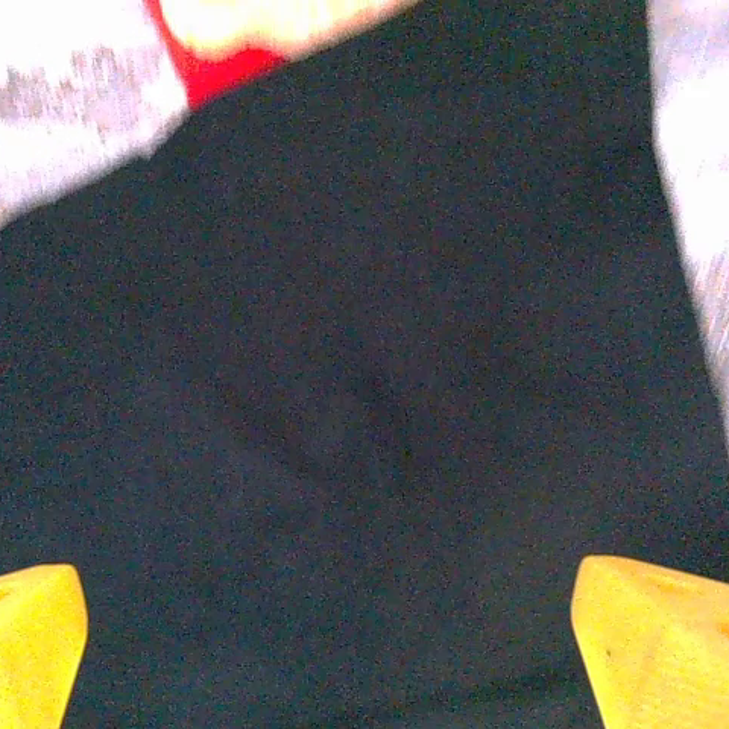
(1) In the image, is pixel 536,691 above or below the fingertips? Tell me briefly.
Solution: Pixel 536,691 appears below the fingertips in the image.
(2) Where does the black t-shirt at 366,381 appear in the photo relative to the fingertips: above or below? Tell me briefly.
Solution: The black t-shirt at 366,381 appears above the fingertips in the photo.
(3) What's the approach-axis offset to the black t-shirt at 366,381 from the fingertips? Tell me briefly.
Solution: About 0.138 m, forward only.
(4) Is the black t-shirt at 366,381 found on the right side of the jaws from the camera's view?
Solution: Yes.
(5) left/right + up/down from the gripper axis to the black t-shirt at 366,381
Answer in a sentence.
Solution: The gripper should go 0.017 m to the right and 0.033 m down.
